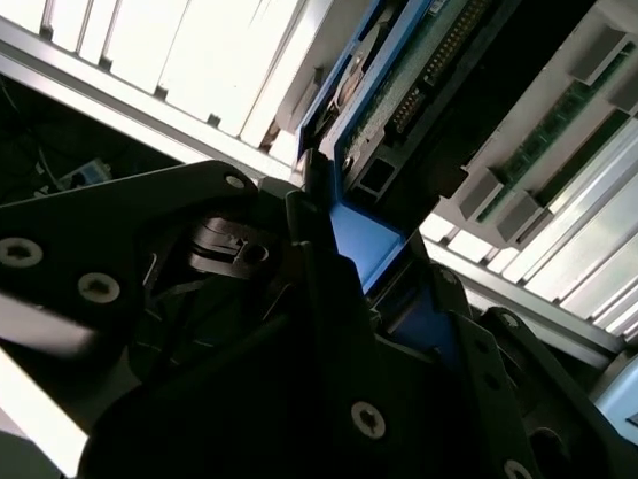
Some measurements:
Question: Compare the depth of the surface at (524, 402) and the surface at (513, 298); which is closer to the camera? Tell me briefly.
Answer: The surface at (524, 402) is closest.

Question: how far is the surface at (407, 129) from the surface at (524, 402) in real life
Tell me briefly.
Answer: Straight line: 7.1 cm.

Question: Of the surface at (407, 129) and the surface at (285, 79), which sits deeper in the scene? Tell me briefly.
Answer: The surface at (285, 79) sits farther back.

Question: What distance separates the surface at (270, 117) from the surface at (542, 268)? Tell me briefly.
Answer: Straight line: 25.0 cm.

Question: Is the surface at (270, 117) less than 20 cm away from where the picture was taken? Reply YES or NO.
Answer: NO

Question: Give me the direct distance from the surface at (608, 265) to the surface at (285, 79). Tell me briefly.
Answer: Around 29.7 cm.

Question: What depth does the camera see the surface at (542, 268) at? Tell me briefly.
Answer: Its depth is about 37.4 cm.

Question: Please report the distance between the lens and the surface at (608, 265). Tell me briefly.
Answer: Depth: 37.0 cm.

